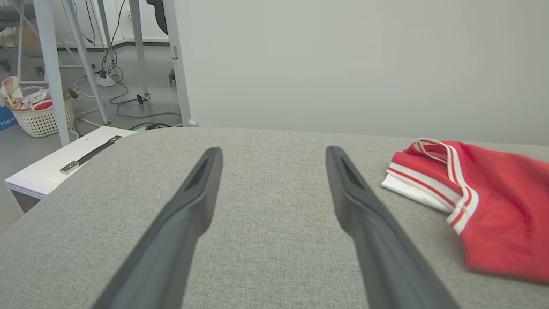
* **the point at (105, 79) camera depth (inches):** 70
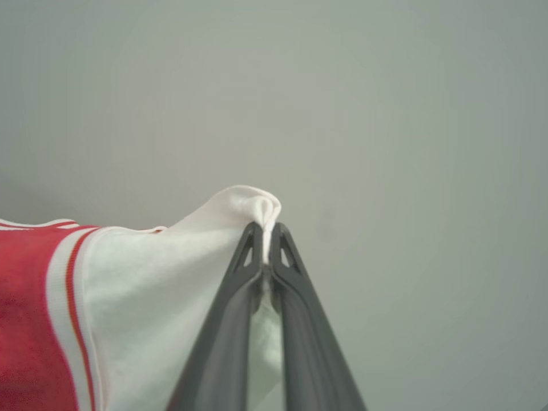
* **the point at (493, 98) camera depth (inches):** 13
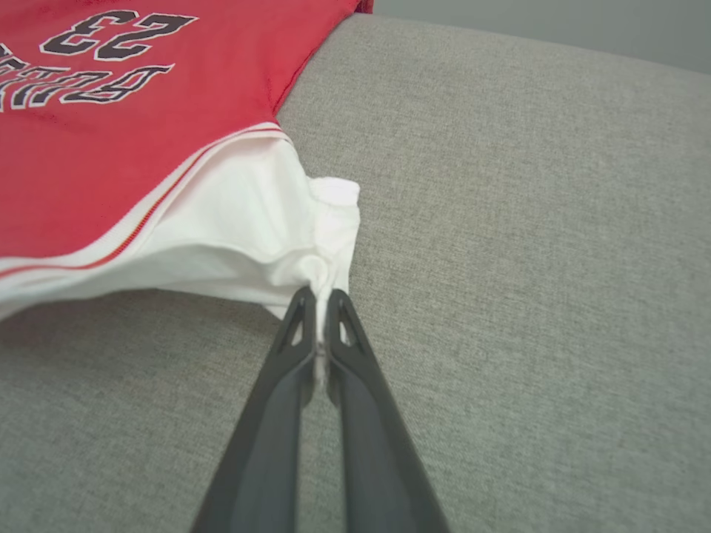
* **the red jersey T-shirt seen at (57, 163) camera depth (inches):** 6
